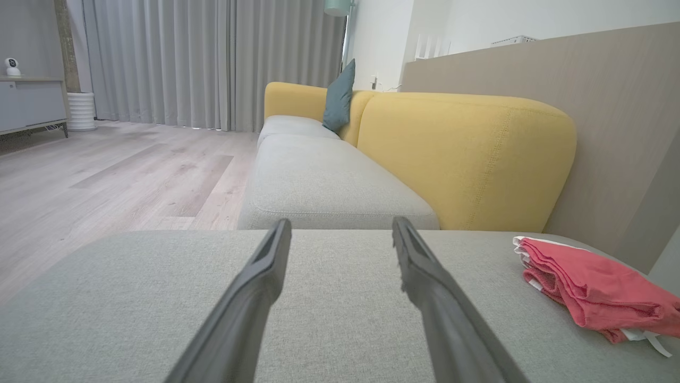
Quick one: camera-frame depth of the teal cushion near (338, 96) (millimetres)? 1891
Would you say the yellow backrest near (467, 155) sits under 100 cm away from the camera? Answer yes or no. Yes.
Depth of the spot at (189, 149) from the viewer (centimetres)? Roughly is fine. 235
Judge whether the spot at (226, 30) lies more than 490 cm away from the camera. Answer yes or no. No.
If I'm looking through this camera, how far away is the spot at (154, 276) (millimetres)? 325
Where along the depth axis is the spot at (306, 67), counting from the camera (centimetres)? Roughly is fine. 342
